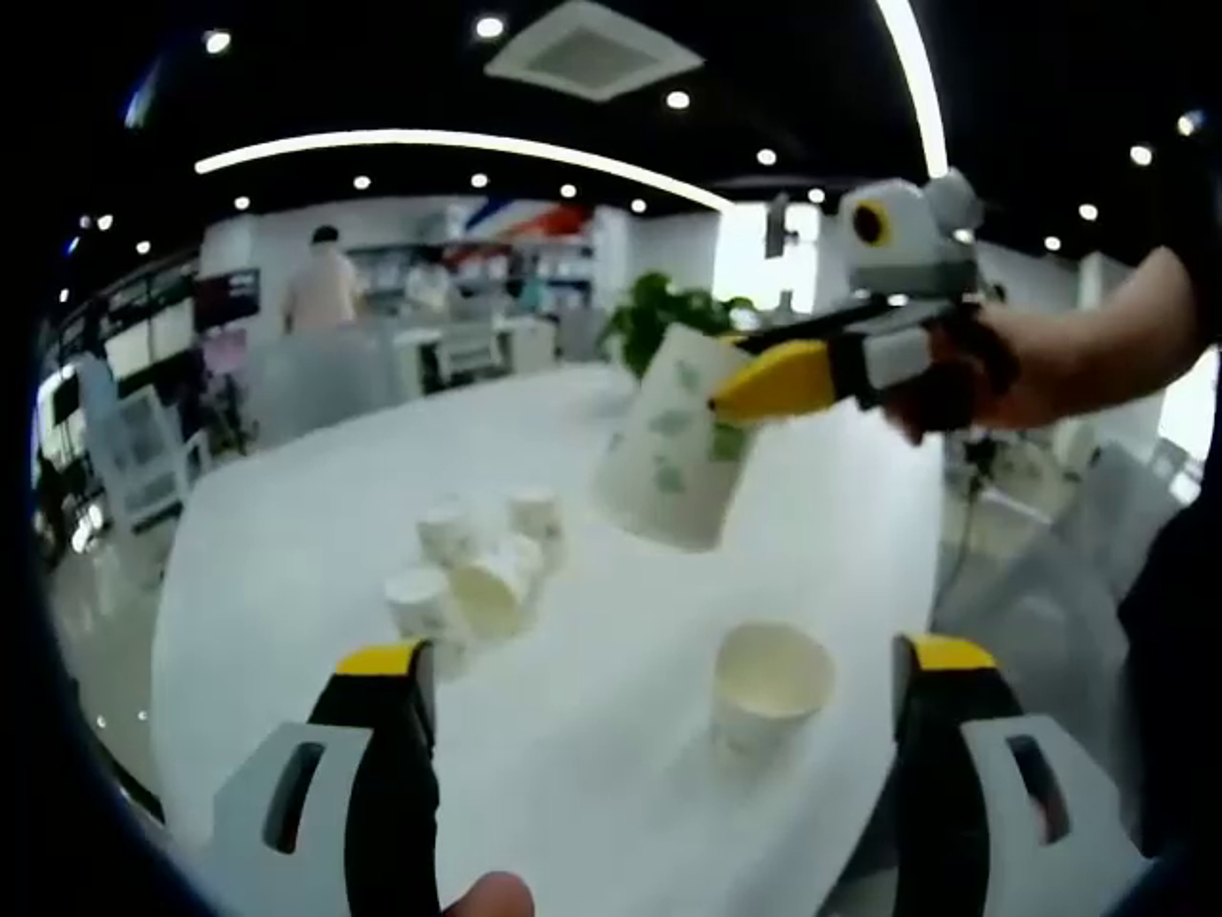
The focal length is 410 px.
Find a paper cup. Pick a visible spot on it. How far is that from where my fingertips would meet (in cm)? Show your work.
Where the fingertips would meet: at (646, 628), depth ≈ 12.4 cm
Paper cup: at (669, 472), depth ≈ 15.9 cm
Forward = object depth − fingertip depth = 15.9 − 12.4 = 3.5 cm
Right of the fingertips ≈ 0.8 cm
Down from the fingertips ≈ -5.0 cm
Total distance = √(forward² + right² + down²) = √(3.5² + 0.8² + (-5.0)²) = 6.2 cm
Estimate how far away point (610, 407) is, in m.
0.94
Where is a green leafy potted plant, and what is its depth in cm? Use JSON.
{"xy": [655, 304], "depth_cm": 75.6}
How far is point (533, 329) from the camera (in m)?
2.94
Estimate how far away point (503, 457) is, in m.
0.67
